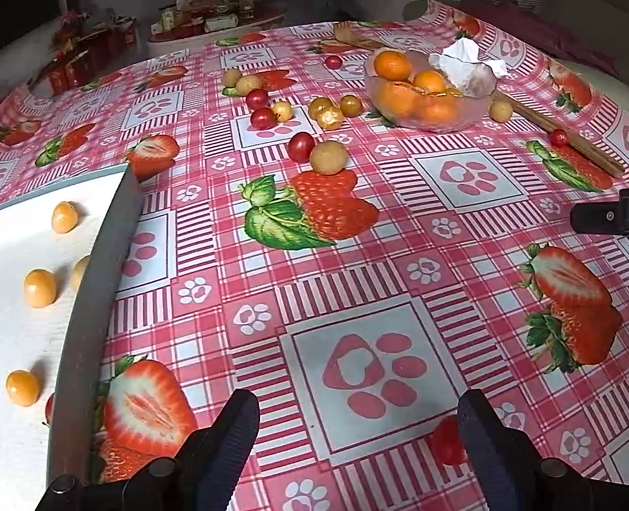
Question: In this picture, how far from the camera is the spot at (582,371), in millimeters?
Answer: 150

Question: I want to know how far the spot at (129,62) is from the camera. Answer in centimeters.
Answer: 259.0

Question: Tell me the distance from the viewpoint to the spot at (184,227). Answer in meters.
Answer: 0.237

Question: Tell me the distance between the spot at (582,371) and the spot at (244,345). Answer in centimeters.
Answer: 18.1

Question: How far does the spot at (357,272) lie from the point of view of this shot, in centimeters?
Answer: 20.3

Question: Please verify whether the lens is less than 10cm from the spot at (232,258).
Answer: no

